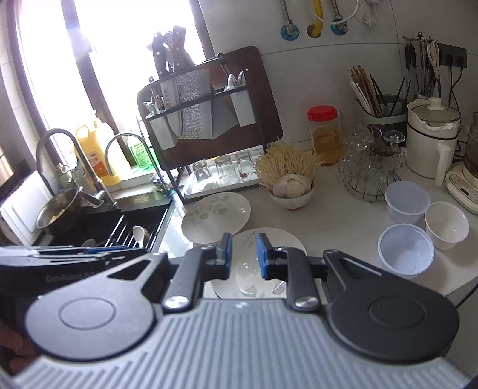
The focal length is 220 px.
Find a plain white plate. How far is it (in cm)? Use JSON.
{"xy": [223, 212], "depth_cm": 59.8}
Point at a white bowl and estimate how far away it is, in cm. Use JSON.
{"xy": [405, 249], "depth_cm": 34.4}
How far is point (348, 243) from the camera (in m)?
0.413
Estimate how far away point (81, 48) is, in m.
0.626
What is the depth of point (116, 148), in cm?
86.3
